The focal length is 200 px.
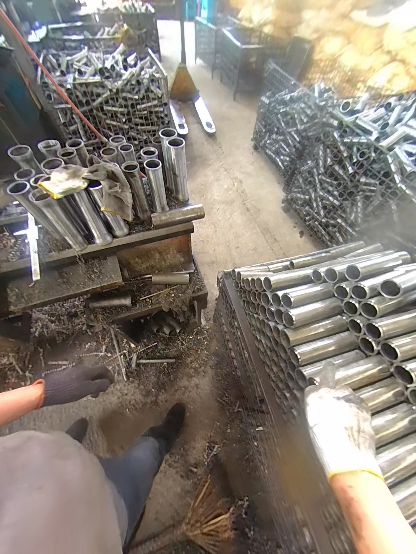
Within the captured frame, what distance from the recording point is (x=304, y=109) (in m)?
1.635

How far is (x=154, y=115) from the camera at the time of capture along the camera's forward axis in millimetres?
1787

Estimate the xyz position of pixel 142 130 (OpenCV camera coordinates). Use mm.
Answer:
(-590, -1324, 1804)

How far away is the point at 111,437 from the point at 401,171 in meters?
2.058

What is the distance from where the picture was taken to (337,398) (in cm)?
31.1

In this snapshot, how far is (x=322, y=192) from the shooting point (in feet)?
4.772

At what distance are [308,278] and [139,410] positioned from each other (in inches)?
46.05

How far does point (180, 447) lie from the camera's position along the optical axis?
107.2cm

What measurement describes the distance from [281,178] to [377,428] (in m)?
2.215

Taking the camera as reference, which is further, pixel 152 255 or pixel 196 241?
pixel 196 241

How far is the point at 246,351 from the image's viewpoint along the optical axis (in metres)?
0.779

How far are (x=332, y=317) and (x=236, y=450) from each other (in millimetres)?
984

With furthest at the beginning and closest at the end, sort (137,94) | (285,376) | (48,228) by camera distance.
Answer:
(137,94) → (48,228) → (285,376)

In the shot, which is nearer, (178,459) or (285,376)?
(285,376)

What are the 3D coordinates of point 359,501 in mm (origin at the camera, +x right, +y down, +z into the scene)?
(165, 246, 219)

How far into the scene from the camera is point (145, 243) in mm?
754

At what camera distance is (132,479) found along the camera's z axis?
554 mm

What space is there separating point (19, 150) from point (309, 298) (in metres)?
0.917

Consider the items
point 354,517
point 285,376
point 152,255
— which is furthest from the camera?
point 152,255

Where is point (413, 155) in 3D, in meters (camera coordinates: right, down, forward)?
(1.065, -0.630, 1.039)

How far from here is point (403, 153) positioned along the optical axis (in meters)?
1.046

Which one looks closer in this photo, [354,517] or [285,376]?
[354,517]

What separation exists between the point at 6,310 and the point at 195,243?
1.308m
